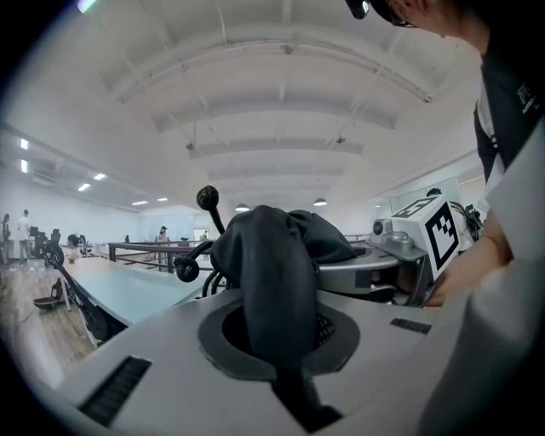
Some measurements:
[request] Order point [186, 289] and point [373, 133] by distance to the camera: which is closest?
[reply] Pretty sure it's point [186, 289].
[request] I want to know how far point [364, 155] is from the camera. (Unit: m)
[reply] Looks like 3.68 m.
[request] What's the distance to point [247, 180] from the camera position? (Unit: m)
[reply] Somewhere near 5.29 m.
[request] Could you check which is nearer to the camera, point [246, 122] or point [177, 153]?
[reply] It's point [246, 122].
